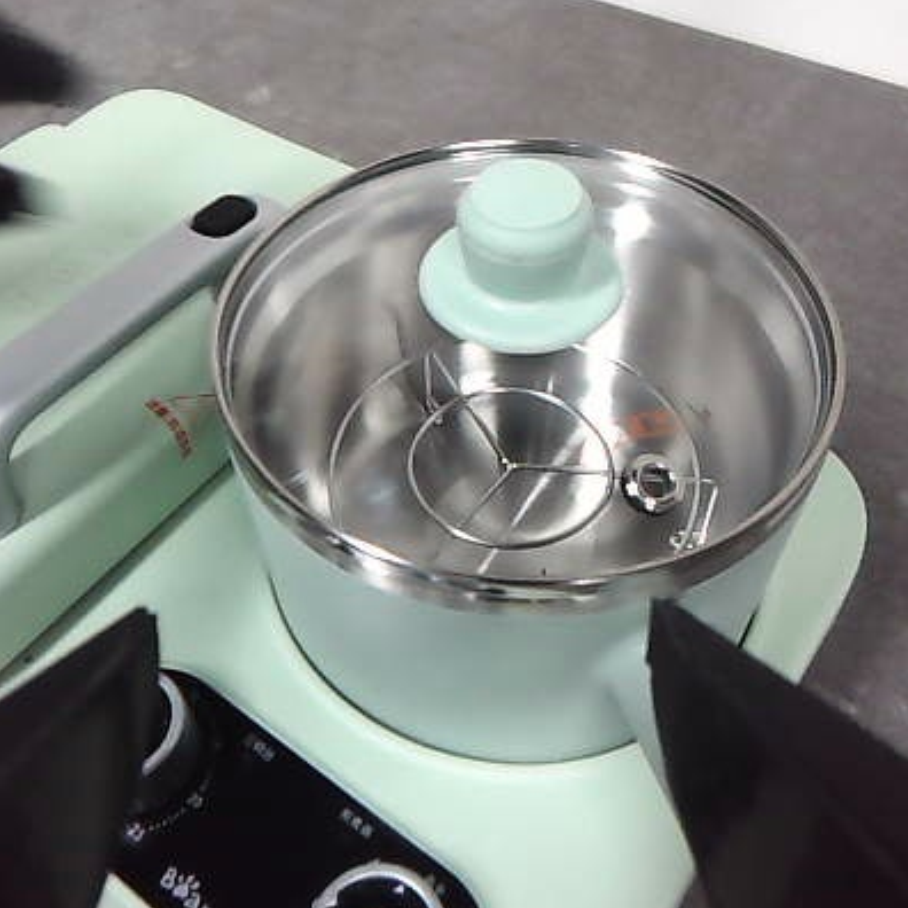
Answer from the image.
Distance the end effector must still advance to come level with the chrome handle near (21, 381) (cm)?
approx. 16.0 cm

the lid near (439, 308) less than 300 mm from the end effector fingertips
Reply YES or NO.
YES

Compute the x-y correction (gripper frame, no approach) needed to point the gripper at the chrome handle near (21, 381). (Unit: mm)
left 103 mm, down 27 mm

